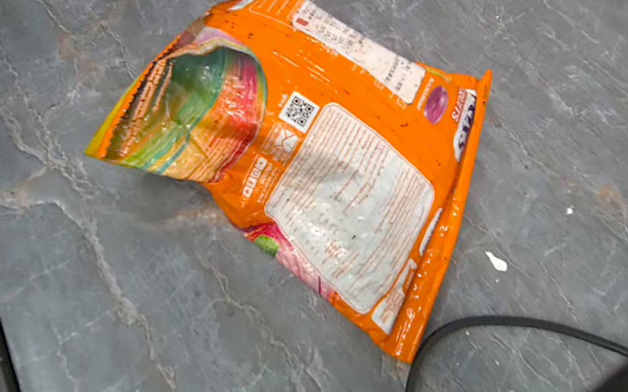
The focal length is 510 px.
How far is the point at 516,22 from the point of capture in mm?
302

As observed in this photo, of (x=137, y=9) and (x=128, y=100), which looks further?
(x=137, y=9)

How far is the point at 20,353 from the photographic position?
0.196 m

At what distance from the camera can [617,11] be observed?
1.061 feet

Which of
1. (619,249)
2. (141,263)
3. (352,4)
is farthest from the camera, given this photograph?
(352,4)

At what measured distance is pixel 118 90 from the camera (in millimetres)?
241

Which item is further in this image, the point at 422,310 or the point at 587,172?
the point at 587,172

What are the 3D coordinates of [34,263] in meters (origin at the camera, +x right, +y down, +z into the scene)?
(-0.105, 0.022, 0.207)

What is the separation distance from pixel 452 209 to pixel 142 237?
0.131 m

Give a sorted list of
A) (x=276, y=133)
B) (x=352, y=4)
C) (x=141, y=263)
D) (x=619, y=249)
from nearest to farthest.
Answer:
(x=276, y=133) → (x=141, y=263) → (x=619, y=249) → (x=352, y=4)

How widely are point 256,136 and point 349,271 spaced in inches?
2.42

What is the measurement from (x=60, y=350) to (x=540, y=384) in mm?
190

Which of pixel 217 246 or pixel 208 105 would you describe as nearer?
pixel 208 105

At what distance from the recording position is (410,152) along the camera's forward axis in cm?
20.4

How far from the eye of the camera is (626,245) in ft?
0.820

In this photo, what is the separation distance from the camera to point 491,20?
30.0 centimetres

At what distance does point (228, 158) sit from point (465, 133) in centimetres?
10.8

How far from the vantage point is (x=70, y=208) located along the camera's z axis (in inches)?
8.54

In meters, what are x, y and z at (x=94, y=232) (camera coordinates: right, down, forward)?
(-0.087, 0.012, 0.215)

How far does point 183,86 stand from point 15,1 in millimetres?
119

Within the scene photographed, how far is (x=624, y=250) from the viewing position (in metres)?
0.249

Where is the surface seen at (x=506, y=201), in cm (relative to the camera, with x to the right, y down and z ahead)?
(9.9, 0.2, 24.9)

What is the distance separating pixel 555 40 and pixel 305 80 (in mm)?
198
